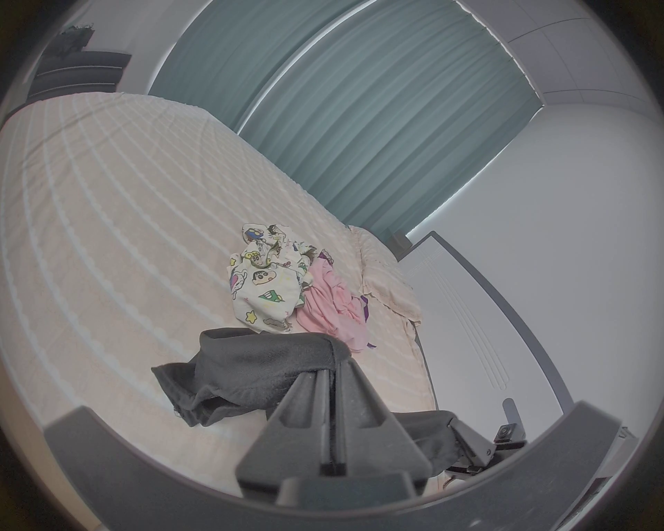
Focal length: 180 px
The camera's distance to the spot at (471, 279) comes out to 75.9 centimeters.
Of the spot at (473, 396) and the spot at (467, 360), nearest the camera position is the spot at (473, 396).
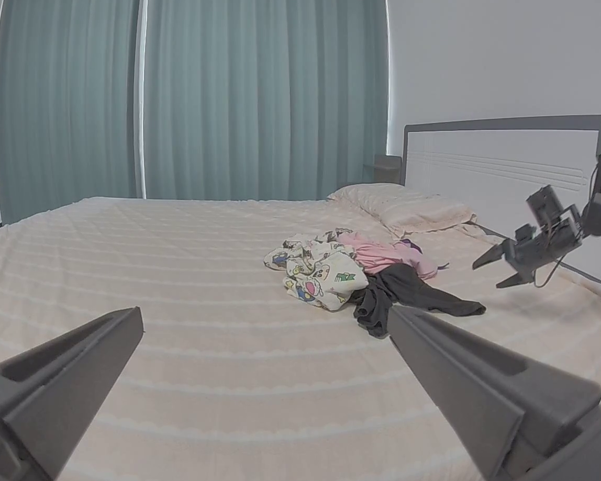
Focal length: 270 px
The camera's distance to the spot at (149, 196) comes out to 177.4 centimeters.
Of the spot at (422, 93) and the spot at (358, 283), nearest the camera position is the spot at (358, 283).
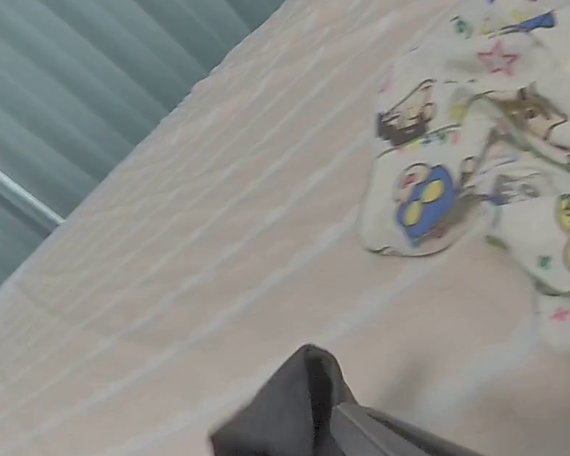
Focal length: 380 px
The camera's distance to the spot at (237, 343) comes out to 29.9 centimeters.
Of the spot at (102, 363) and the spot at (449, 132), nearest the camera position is the spot at (449, 132).
